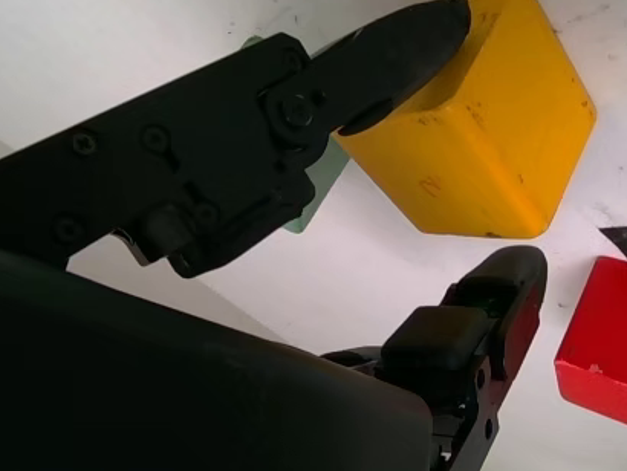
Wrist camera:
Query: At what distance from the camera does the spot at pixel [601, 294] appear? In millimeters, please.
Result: 222 mm from the camera.
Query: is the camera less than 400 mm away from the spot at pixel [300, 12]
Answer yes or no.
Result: Yes.
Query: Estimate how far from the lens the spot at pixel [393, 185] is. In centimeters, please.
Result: 17.5 cm or so.
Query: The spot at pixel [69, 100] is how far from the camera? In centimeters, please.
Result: Somewhere near 42.8 cm.
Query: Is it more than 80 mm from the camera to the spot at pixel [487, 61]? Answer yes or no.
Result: Yes.
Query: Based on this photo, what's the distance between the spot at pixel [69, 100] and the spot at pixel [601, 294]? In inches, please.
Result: My estimate is 14.3 in.
